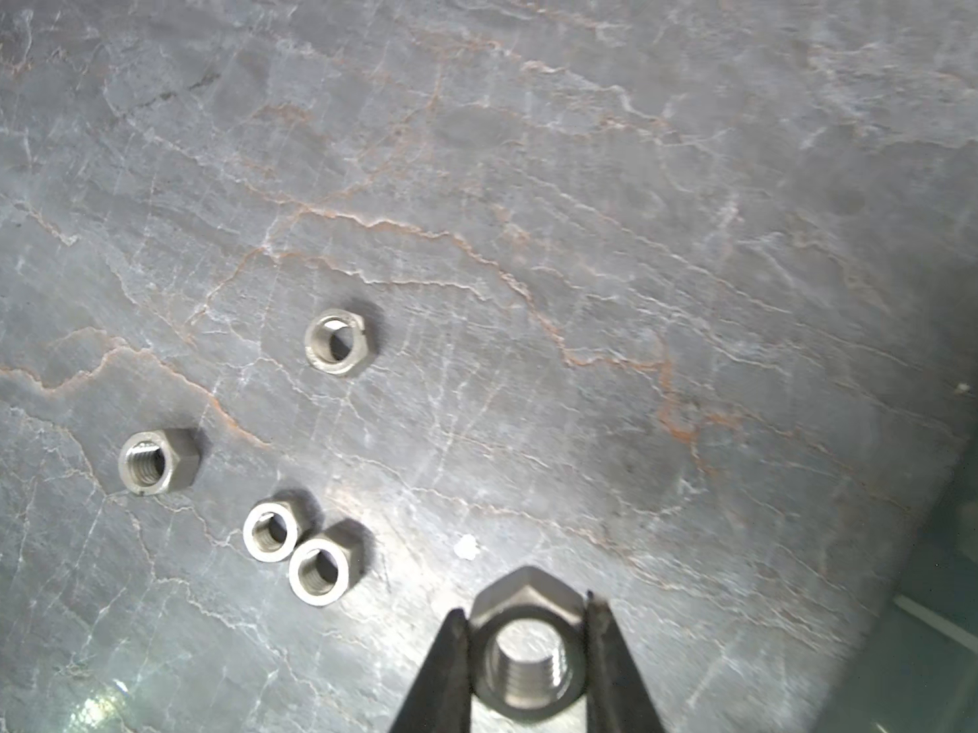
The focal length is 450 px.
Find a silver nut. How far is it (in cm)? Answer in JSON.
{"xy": [336, 339], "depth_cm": 18.4}
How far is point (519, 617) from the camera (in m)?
0.086
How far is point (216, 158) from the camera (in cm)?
19.1
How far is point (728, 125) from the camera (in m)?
0.175
